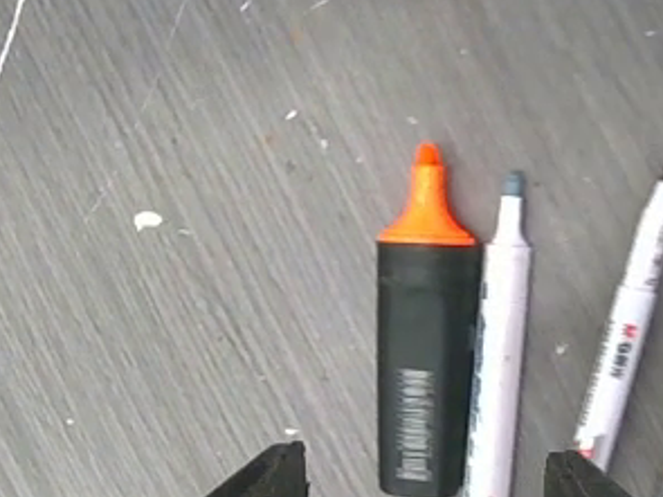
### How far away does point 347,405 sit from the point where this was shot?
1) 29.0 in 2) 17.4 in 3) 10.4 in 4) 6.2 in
3

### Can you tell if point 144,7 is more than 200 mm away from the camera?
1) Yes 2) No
1

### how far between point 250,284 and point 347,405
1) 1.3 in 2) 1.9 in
2

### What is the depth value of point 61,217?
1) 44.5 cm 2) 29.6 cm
2

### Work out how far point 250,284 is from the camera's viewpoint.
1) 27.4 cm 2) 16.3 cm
1

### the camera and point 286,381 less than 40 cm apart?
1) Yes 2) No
1

